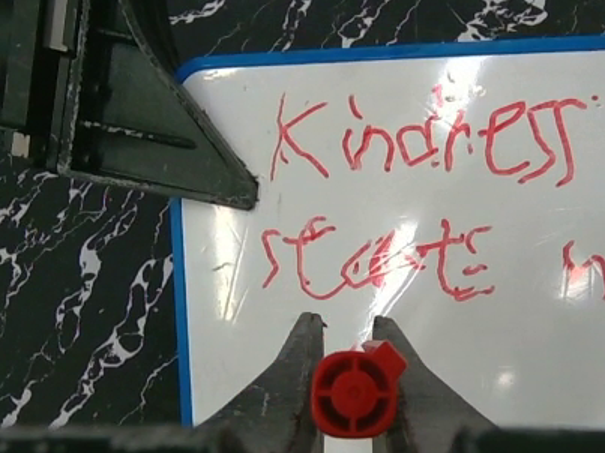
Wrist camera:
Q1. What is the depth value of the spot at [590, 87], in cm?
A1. 22.5 cm

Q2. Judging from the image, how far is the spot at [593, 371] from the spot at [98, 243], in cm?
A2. 33.7 cm

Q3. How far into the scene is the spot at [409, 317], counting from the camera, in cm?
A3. 25.4 cm

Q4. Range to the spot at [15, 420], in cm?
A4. 36.9 cm

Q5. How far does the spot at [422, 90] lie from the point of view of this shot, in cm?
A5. 24.6 cm

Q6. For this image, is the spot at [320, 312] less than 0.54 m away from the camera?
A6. Yes

